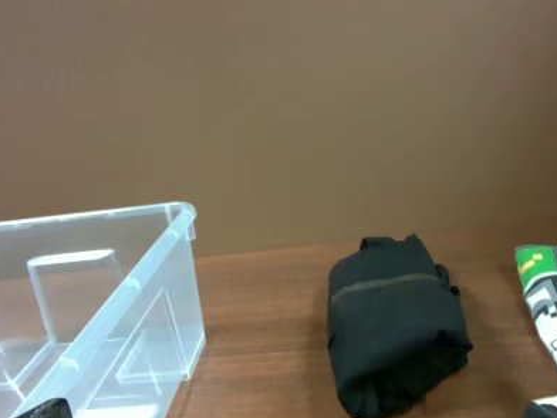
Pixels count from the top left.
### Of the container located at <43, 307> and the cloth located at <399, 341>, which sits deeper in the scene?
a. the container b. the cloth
a. the container

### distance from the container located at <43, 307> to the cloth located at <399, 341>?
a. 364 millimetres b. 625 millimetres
a. 364 millimetres

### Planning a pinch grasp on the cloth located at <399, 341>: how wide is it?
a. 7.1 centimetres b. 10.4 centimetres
b. 10.4 centimetres

